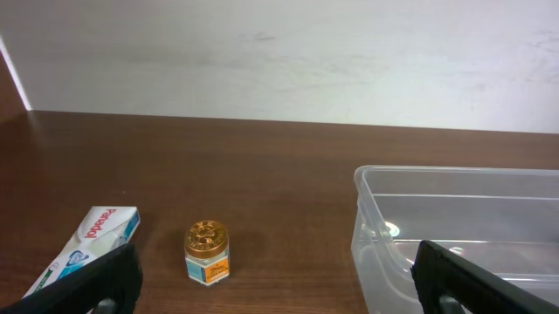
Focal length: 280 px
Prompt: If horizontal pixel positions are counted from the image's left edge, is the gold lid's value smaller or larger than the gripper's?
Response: smaller

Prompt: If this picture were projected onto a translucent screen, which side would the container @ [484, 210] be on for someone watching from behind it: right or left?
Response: left

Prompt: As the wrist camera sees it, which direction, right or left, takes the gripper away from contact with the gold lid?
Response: right

